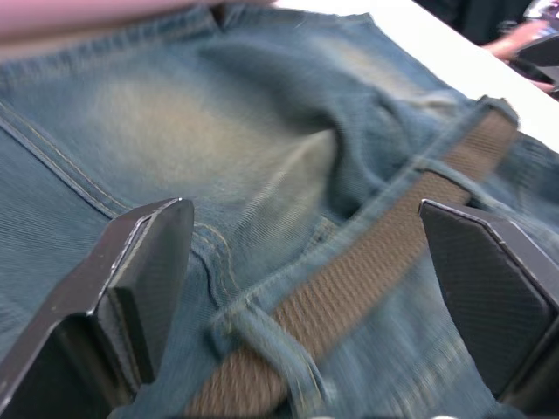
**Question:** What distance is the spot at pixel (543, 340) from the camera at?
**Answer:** That's 5.9 cm.

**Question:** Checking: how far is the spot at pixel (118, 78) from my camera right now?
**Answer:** 25.0 cm or so.

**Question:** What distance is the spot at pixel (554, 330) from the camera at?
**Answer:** Estimated at 5.7 cm.

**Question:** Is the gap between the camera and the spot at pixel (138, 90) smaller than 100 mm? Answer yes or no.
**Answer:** no

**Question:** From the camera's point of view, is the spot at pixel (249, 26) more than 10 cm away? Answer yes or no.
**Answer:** yes

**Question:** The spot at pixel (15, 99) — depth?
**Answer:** It's 21.4 cm away.

